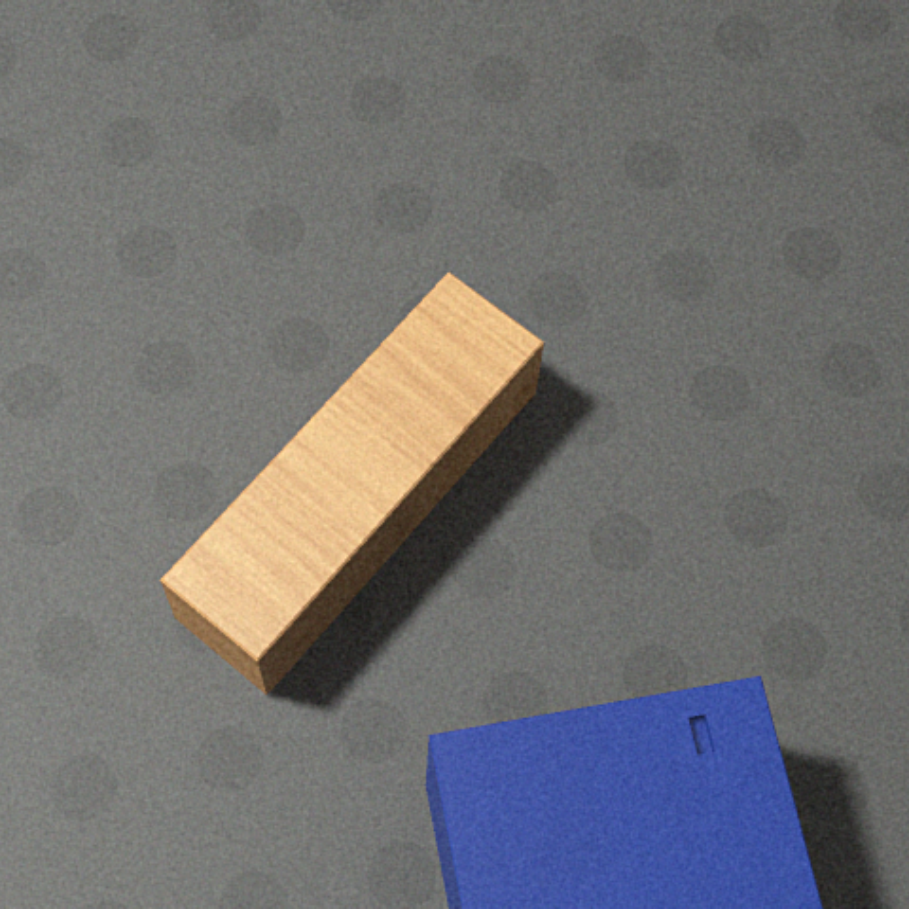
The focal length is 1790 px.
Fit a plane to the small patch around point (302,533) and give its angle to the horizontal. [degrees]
0

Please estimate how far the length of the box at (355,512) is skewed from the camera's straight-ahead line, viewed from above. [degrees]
35

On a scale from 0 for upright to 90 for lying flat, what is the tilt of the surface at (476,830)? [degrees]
90

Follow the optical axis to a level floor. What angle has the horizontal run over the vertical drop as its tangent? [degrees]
22

